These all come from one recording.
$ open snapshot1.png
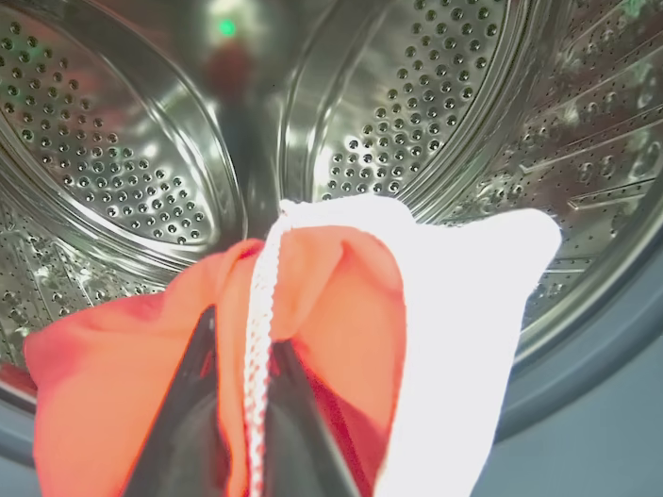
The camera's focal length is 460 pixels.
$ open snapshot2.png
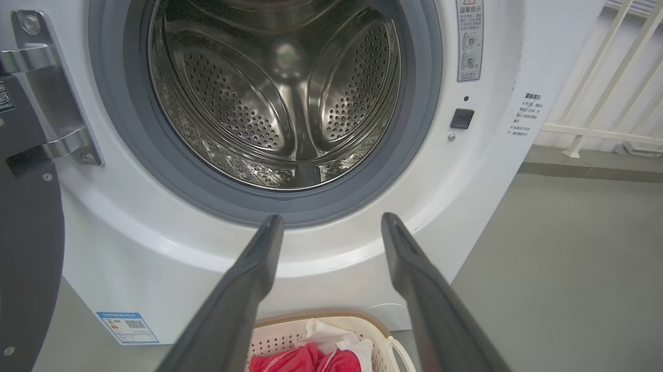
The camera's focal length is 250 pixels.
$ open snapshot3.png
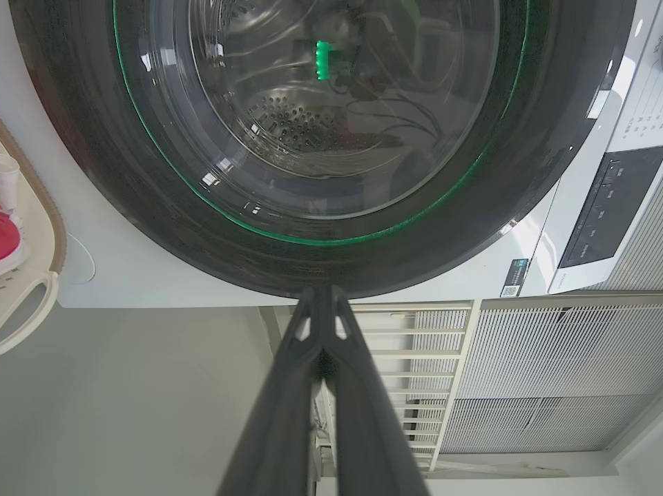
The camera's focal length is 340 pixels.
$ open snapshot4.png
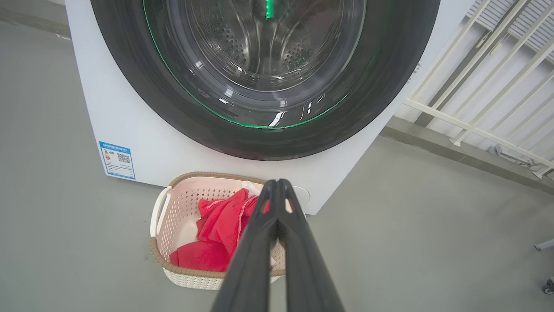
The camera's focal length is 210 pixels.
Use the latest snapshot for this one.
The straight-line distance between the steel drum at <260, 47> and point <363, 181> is 816 mm.
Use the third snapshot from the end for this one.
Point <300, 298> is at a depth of 442 mm.
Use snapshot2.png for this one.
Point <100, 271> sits 324 mm from the camera.
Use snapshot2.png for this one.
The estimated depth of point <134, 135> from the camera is 259 mm.
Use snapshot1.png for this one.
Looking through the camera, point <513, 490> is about 206 mm away.
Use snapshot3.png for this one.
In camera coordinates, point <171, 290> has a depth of 466 mm.
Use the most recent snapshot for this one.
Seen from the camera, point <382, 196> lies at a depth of 1001 mm.
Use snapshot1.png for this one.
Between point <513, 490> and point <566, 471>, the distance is 22 mm.
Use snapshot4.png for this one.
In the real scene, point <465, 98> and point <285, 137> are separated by 1463 mm, point to point.
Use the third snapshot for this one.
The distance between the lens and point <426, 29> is 336 mm.
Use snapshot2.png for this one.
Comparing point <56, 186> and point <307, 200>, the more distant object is point <307, 200>.
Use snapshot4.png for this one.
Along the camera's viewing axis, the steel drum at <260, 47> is 415 mm out.
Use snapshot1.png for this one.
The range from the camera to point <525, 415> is 225 mm.
